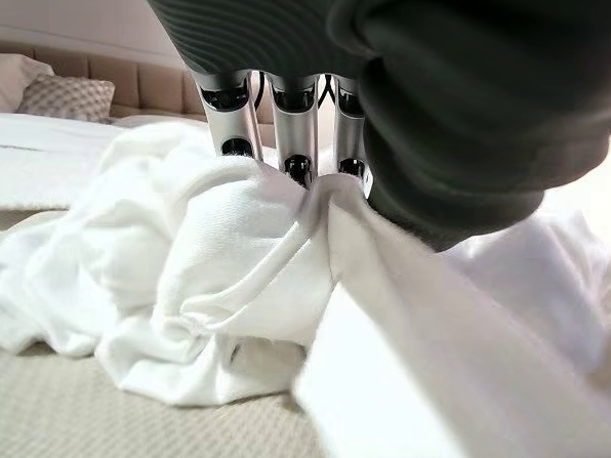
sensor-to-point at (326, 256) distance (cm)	8
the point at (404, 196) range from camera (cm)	7
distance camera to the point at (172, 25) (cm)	8
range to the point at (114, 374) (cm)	10
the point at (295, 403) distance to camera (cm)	9
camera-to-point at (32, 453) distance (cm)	10
